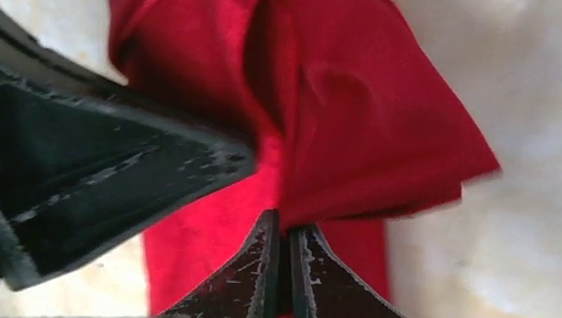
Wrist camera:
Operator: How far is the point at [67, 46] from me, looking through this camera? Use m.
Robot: 0.241 metres
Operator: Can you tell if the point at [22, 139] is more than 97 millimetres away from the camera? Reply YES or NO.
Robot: YES
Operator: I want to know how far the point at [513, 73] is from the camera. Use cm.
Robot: 13.7 centimetres
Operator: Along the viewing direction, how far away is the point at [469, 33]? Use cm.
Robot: 13.9 centimetres
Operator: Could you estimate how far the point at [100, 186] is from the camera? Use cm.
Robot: 16.8 centimetres
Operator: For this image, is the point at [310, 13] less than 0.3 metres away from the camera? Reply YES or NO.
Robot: YES
